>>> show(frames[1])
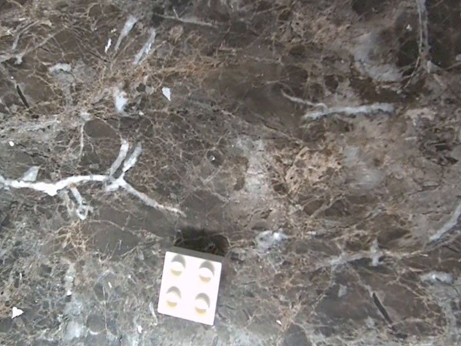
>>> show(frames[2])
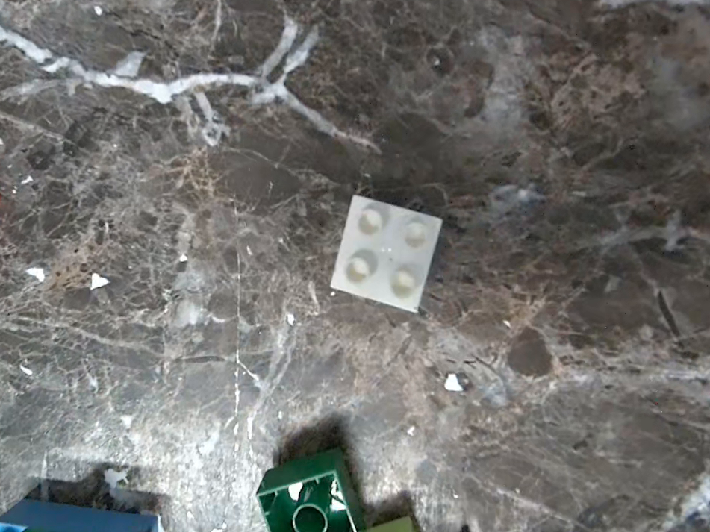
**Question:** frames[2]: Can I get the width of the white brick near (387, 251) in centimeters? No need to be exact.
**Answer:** roughly 3 cm

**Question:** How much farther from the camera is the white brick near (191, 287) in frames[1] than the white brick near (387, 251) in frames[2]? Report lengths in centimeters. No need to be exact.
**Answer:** 4 cm

